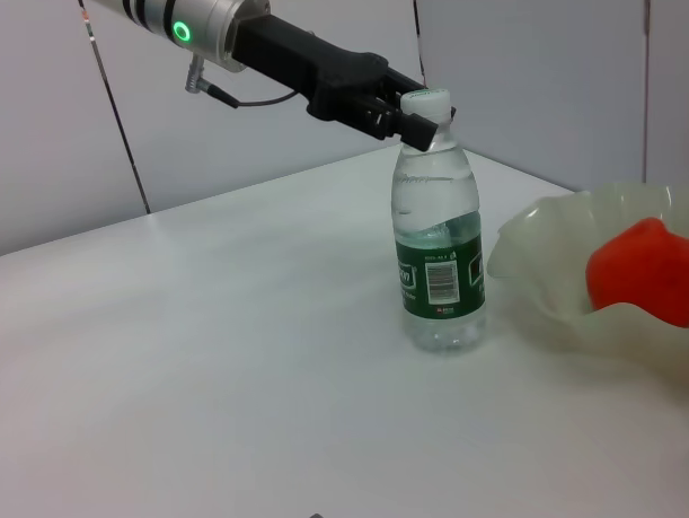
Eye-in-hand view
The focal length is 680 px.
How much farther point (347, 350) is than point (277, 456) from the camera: 92 millimeters.
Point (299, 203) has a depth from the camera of 812 millimeters.
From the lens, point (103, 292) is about 677 millimeters away.
